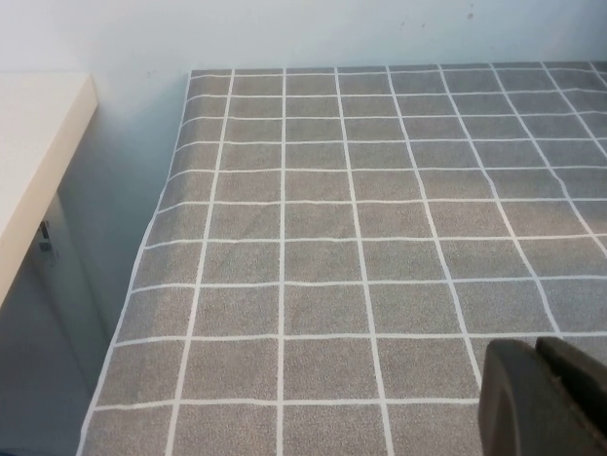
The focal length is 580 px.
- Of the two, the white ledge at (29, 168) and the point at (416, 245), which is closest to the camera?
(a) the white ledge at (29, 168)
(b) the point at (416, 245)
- (b)
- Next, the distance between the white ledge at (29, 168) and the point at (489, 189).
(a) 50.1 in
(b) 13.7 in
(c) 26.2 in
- (b)
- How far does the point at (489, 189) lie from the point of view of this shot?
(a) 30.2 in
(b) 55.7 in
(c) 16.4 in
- (c)
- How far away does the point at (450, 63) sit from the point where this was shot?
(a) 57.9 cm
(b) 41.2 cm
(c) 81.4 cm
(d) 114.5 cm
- (a)
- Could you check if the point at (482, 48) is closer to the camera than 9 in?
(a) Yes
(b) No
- (b)
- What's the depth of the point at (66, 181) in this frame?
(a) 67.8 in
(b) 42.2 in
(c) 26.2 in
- (c)
